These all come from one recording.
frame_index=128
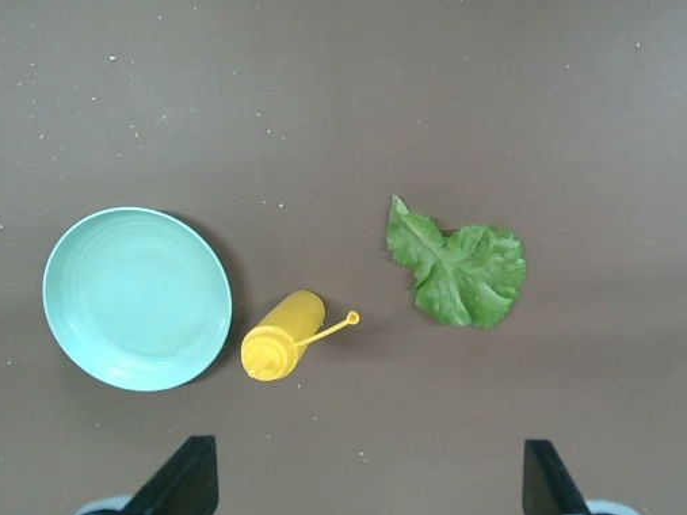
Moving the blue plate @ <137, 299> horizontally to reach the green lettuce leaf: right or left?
right
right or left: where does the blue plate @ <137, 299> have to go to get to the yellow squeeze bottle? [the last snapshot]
right
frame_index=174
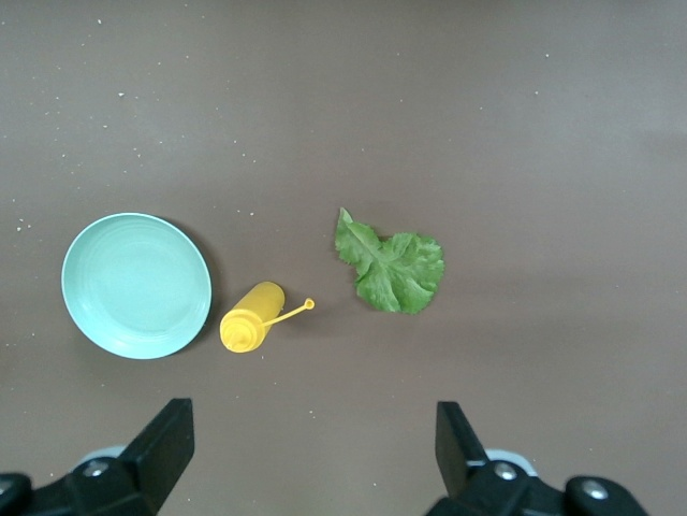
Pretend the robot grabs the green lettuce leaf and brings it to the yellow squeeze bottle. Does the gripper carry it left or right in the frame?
left
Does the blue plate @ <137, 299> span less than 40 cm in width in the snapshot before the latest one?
yep
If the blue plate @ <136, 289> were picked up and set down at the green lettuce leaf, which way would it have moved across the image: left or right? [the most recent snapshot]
right
